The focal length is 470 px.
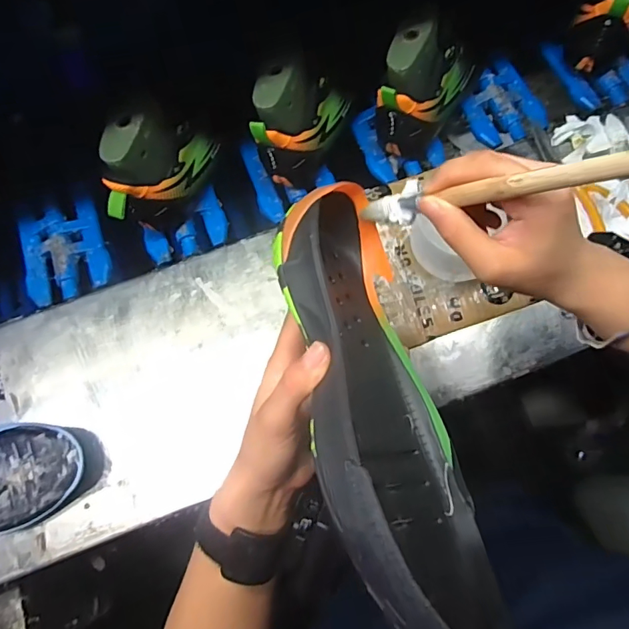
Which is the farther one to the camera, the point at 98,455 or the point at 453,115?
the point at 453,115

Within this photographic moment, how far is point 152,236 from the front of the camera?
0.551 m

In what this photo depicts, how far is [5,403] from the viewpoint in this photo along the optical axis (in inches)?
18.80

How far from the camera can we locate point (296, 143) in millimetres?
480

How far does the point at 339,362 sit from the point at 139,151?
32.6 cm

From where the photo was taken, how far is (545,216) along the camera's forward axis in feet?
0.755

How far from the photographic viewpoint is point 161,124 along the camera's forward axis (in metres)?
0.465

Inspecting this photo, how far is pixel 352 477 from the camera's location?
0.666 ft

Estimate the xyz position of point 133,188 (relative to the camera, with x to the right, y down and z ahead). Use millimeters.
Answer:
(-176, -124, 459)

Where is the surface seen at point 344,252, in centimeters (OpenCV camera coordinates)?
(2.2, -4.6, 33.5)

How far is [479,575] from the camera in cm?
22.8

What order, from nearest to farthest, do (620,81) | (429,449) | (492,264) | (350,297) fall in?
(492,264) → (429,449) → (350,297) → (620,81)

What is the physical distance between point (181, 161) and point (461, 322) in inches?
13.29

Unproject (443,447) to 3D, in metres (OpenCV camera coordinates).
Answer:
(0.077, 0.079, 0.278)

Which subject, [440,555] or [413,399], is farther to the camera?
[413,399]

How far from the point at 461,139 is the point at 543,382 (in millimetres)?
716

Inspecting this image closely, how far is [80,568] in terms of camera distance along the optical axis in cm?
56.3

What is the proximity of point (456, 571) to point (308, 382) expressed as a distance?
0.375 ft

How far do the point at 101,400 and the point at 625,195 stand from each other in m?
0.582

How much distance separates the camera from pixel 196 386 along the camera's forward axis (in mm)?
472

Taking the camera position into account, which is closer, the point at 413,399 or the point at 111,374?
the point at 413,399

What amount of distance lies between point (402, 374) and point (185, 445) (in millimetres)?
258

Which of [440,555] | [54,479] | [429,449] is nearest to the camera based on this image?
[440,555]
